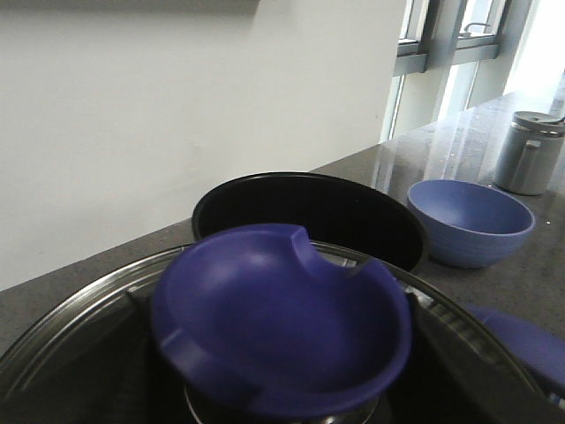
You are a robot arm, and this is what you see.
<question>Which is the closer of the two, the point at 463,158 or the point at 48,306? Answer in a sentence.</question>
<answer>The point at 48,306 is nearer the lens.</answer>
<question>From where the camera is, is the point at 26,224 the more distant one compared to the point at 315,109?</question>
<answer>no</answer>
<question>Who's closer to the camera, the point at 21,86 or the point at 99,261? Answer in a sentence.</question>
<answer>The point at 21,86 is closest.</answer>
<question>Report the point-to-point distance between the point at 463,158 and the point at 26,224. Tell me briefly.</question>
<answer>Best guess: 76 cm.</answer>
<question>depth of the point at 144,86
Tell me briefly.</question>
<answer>Somewhere near 46 cm.</answer>
